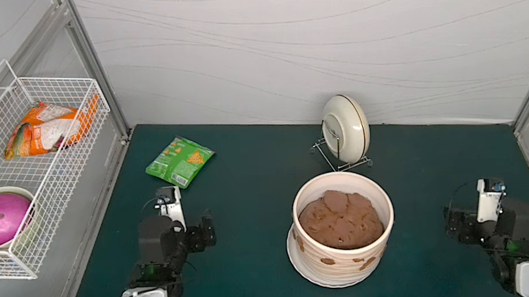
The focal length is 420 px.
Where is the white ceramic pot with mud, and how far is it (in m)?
(341, 229), 0.890 m
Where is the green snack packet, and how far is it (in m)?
(180, 162), 1.115 m
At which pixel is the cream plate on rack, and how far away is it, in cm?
(345, 132), 101.2 cm
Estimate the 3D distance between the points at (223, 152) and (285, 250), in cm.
36.2
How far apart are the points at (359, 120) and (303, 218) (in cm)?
27.3
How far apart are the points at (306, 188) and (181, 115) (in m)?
0.54
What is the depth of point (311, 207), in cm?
93.2
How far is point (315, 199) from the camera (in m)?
0.94
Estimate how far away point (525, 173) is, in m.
1.15
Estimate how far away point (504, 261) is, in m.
0.72
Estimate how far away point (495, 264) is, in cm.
72.4
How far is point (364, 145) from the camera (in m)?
1.01
